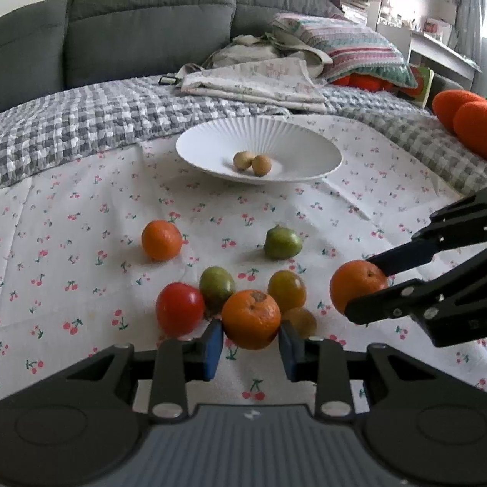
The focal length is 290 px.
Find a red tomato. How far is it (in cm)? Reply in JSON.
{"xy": [179, 309], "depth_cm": 18.1}
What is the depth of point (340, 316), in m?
0.215
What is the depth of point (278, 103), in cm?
51.5
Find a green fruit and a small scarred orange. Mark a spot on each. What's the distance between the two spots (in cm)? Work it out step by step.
Green fruit: at (282, 243), depth ≈ 24.5 cm
Small scarred orange: at (251, 318), depth ≈ 14.3 cm
Offset in the image plane ≈ 5.1 cm
Depth offset = 24.5 - 14.3 = 10.2 cm
Straight-line distance = √(offset in the image plane² + depth offset²) = √(5.1² + 10.2²) = 11.4 cm
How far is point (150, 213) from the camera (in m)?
0.293
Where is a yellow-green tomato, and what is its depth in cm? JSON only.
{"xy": [287, 290], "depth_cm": 20.5}
